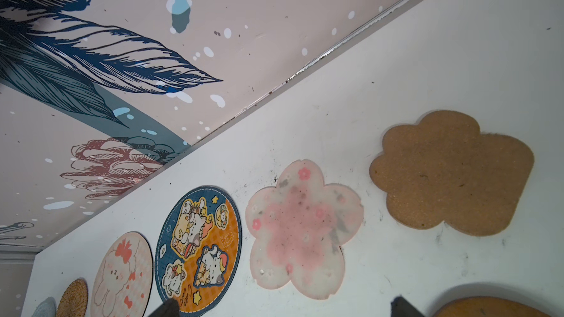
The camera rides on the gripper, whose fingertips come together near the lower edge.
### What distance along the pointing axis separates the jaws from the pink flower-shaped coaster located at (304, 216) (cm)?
15.8

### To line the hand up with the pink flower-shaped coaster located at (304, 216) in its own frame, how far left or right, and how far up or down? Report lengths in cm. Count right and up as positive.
[+2.2, -5.9]

